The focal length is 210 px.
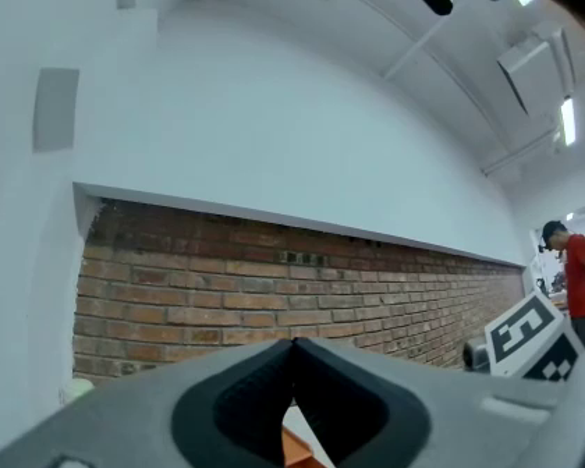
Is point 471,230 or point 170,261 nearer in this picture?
point 170,261

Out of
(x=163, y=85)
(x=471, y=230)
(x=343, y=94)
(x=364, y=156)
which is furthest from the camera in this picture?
(x=471, y=230)

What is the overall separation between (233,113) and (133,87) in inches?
15.82

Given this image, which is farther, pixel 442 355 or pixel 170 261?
pixel 442 355

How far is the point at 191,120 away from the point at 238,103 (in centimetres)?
22.4

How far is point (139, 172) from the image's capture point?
526 millimetres

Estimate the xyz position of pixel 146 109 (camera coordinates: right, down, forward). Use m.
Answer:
(-0.501, -0.433, 0.583)

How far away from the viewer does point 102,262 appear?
0.528 meters

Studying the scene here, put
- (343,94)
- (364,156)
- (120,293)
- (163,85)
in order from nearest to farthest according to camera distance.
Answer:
(120,293), (163,85), (364,156), (343,94)

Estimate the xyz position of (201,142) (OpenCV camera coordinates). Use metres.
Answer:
(-0.304, -0.306, 0.643)

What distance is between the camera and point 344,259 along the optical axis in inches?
37.15

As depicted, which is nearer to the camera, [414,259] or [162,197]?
[162,197]

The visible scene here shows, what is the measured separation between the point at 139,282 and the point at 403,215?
118.3 cm

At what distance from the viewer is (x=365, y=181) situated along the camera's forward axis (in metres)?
0.967

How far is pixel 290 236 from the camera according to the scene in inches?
33.78

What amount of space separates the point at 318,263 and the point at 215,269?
0.415 m

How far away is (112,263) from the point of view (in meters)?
0.542

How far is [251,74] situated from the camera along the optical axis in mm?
867

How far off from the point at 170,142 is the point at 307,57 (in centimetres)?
116.5

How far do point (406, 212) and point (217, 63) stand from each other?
1.203 m

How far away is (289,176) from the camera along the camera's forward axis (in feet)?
2.499

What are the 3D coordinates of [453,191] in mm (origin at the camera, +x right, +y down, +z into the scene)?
(1395, -376, 1552)

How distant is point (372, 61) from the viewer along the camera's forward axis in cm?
159.9
